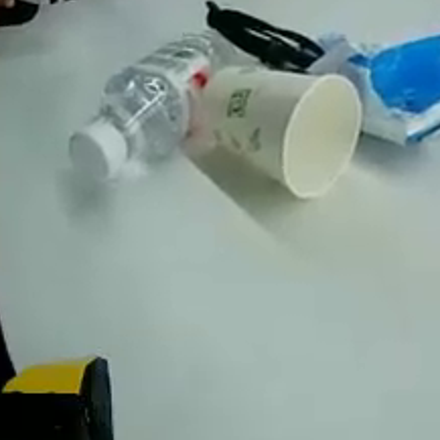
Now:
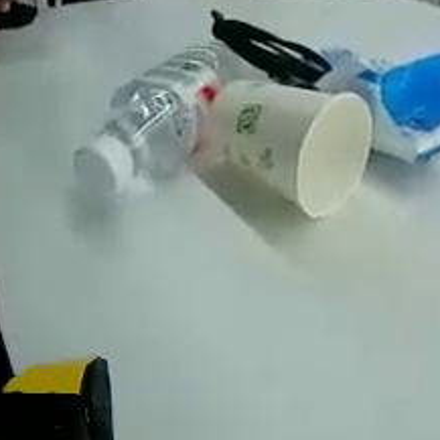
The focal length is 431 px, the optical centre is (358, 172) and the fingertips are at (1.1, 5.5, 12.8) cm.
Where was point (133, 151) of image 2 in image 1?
[127, 136]
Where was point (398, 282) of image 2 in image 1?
[387, 262]
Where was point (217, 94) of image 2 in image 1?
[209, 80]
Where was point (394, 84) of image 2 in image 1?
[384, 67]
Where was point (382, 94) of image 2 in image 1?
[371, 77]
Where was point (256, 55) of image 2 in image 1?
[249, 42]
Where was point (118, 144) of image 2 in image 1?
[112, 130]
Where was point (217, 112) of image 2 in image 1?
[208, 97]
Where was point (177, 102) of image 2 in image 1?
[169, 88]
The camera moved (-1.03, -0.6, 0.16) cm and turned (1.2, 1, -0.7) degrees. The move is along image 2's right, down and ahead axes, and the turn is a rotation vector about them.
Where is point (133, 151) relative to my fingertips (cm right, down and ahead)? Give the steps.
In image 1: (127, 136)
Lens distortion: too large to triangulate
Estimated depth ≈ 21.4 cm
Right of the camera ≈ -12.4 cm
Down from the camera ≈ -1.2 cm
From the fingertips = (right, down, depth) − fingertips = (-12.4, -1.2, 21.4) − (1.1, 5.5, 12.8) = (-13.5, -6.7, 8.6) cm
Between the fingers? no
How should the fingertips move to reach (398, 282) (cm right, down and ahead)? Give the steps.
In image 1: (387, 262)
Lens distortion: small
Without the rotation = (387, 262) rotated by (-1.2, -1, 0.7) degrees = (378, 272)
Disparity in x = 378 − 398 = -20 px
Pixels from centre = 378 − 358 = 20 px
Depth = (focal length × move right − pixels from centre × move ahead) / disparity = (431 × (-1.03) − 20 × 0.16) / (-20) = (-443.93 − 3.2) / (-20) = -447.13 / (-20) = 22.4 cm
Right of the camera ≈ 2.1 cm
Down from the camera ≈ 5.9 cm
From the fingertips = (right, down, depth) − fingertips = (2.1, 5.9, 22.4) − (1.1, 5.5, 12.8) = (1.0, 0.4, 9.6) cm
Between the fingers? no
